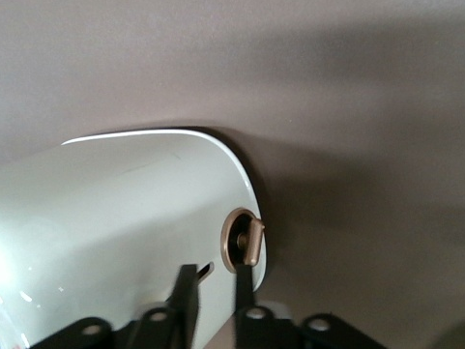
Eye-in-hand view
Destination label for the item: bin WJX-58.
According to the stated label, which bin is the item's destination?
Bin WJX-58
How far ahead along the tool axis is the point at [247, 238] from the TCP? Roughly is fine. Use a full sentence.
The fingertips would draw even with the point at [247, 238] after a forward move of 78 mm.
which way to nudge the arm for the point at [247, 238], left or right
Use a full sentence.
Relative to the gripper, the point at [247, 238] is on the right.
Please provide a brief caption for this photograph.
Gripper near a glossy item
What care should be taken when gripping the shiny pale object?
Grip gently to avoid scratches
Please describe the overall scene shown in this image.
A glossy, whitish object with a rounded corner and a copper-coloured metal fitting lies on a plain brownish-grey surface. The black fingers of a gripper extend into view from the bottom edge. Soft shadows fall across the surface to the right of the object.
